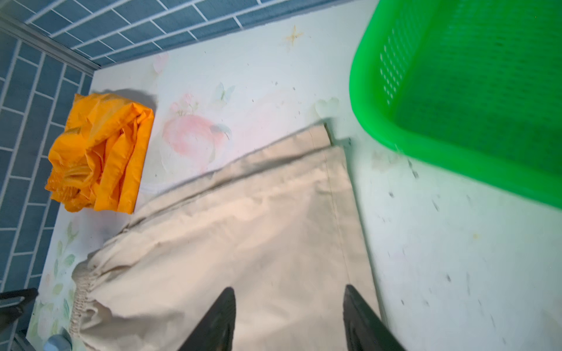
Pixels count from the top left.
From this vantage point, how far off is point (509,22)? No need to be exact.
205 millimetres
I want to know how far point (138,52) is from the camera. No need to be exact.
512 millimetres
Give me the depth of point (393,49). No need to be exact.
186 millimetres
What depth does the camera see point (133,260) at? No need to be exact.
337 millimetres
